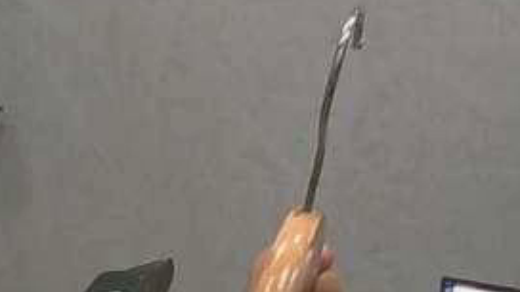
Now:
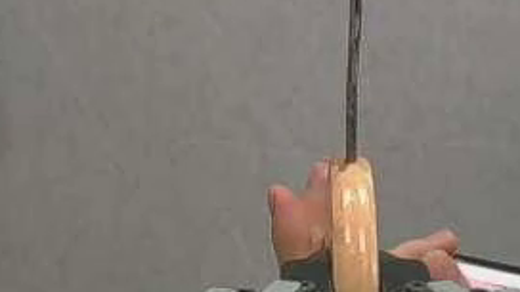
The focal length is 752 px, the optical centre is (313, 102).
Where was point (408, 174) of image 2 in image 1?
[418, 205]
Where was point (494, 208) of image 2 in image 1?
[505, 235]
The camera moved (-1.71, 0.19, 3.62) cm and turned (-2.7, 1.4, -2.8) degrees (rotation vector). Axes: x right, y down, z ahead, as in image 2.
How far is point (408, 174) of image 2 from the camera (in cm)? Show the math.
Same point in image 1: (418, 205)
Lens distortion: small
Corrected for the turn = (418, 205) rotated by (2.7, -1.4, 2.8) degrees = (395, 173)
Shift in x = 395 − 408 = -13 px
Pixels from centre = 395 − 313 = 82 px
Depth = (focal length × move right − pixels from centre × move ahead) / shift = (752 × (-1.71) − 82 × 3.62) / (-13) = (-1285.92 − 296.84) / (-13) = -1582.76 / (-13) = 121.8 cm
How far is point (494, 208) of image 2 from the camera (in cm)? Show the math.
Same point in image 1: (505, 235)
Lens distortion: small
Corrected for the turn = (505, 235) rotated by (2.7, -1.4, 2.8) degrees = (478, 207)
Shift in x = 478 − 494 = -16 px
Pixels from centre = 478 − 313 = 165 px
Depth = (focal length × move right − pixels from centre × move ahead) / shift = (752 × (-1.71) − 165 × 3.62) / (-16) = (-1285.92 − 597.3) / (-16) = -1883.22 / (-16) = 117.7 cm
